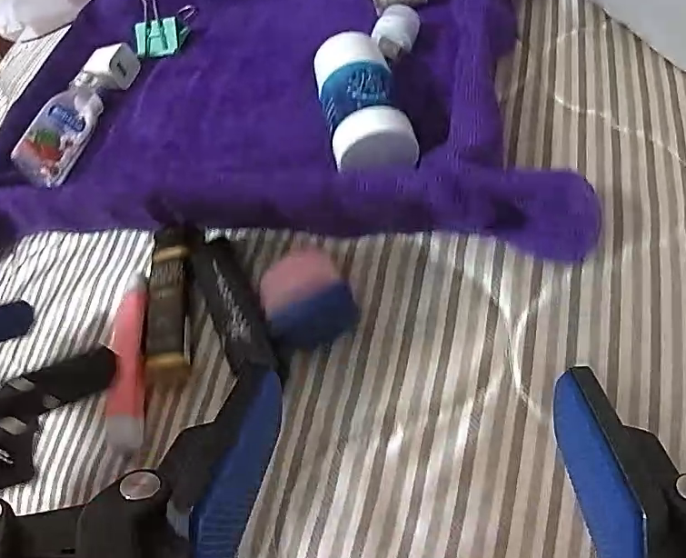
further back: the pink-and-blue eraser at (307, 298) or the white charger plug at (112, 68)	the white charger plug
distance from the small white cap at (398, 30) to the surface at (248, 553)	25.6 cm
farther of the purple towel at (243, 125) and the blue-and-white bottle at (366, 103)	the purple towel
